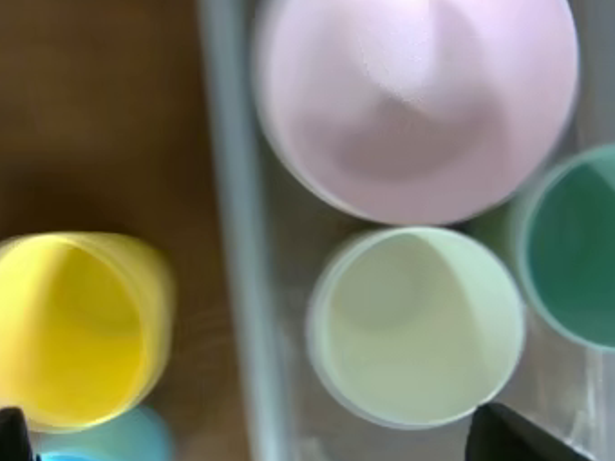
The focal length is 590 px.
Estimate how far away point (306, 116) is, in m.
0.25
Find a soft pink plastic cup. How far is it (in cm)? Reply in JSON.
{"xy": [413, 73], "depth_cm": 27.0}
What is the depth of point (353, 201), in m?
0.23
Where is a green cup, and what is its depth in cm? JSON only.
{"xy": [614, 235], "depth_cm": 24.4}
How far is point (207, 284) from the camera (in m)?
0.31
